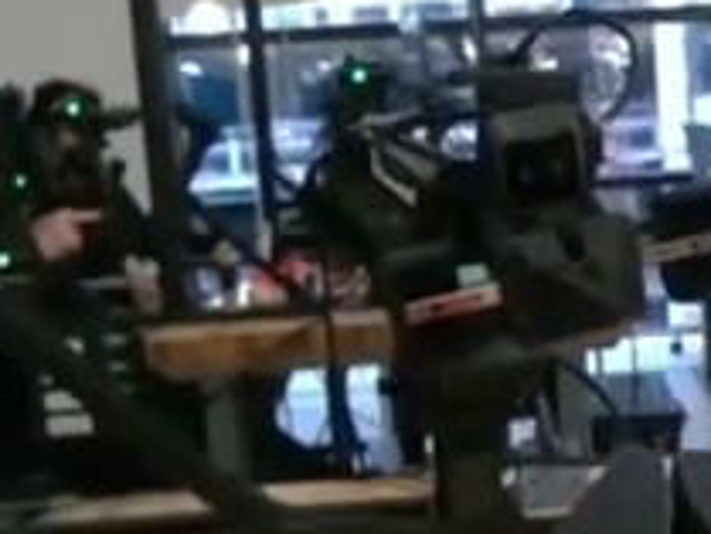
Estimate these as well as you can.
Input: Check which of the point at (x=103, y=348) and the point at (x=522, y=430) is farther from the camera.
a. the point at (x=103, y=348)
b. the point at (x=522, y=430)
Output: a
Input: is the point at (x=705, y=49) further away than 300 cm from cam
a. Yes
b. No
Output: a
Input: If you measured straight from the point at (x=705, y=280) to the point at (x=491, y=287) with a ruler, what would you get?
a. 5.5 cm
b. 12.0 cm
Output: b
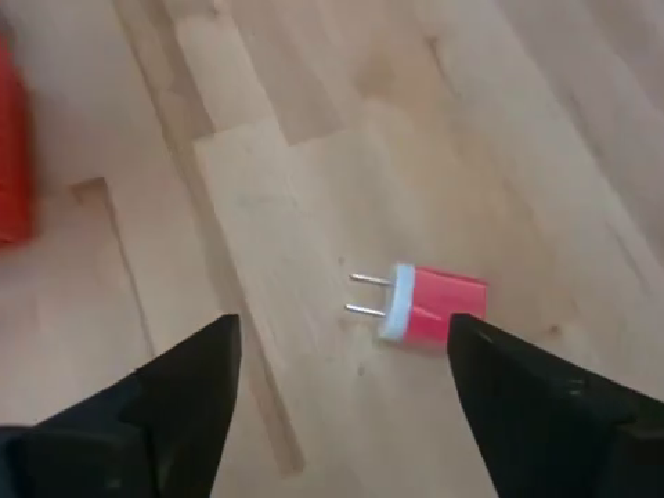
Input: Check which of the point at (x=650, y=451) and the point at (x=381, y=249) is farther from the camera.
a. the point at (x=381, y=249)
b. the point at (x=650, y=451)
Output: a
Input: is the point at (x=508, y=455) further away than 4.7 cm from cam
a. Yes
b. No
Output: a
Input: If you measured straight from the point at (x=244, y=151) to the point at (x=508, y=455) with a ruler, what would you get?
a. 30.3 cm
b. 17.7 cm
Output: b
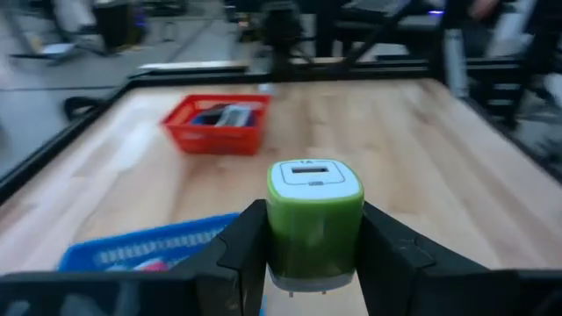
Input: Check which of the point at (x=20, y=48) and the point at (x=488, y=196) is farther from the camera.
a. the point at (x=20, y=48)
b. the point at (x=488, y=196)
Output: a
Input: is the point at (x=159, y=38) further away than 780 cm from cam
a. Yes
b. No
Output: b
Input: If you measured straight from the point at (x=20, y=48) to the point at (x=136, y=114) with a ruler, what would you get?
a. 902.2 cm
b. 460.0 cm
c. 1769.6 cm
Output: b
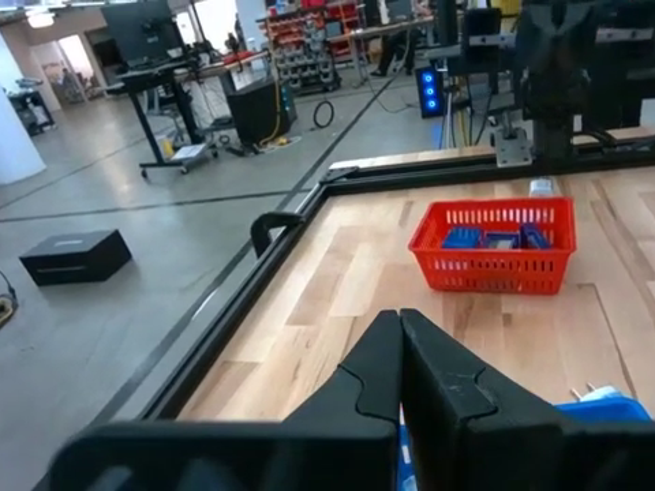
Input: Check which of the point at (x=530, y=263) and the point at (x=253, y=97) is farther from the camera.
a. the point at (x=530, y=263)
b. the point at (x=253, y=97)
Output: b
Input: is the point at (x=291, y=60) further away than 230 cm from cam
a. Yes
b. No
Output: a
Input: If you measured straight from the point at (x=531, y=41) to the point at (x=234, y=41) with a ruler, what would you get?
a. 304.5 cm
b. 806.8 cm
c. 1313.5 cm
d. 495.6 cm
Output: d
